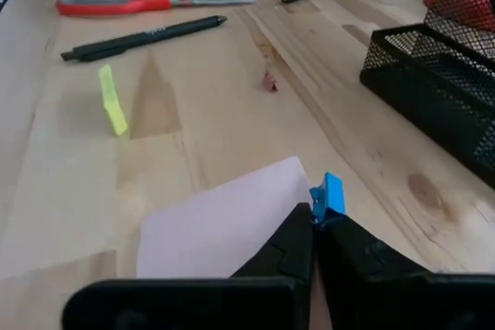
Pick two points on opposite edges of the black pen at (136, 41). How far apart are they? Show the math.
Actual size ≈ 14.3 cm
Edge pixels: (62, 58), (224, 22)
Apparent size = sqrt((224 - 62)^2 + (58 - 22)^2) = 166 px
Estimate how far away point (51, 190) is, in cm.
14.5
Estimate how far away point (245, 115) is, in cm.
20.0
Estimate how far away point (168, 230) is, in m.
0.135
